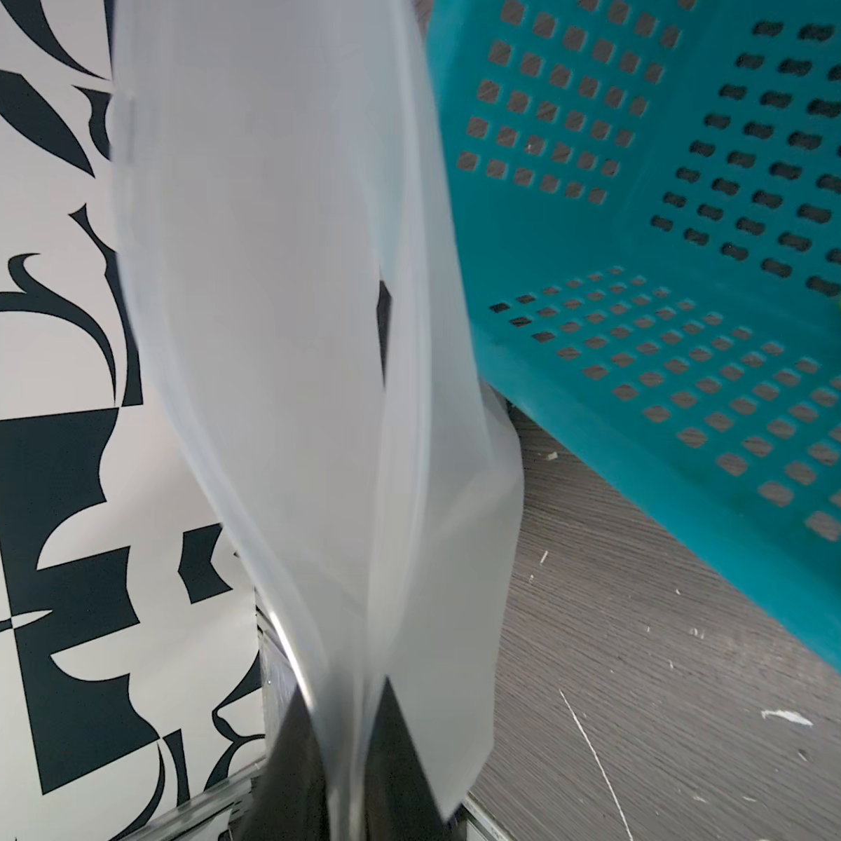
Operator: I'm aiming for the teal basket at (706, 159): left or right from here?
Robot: Right
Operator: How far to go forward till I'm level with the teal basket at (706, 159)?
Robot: 149 millimetres
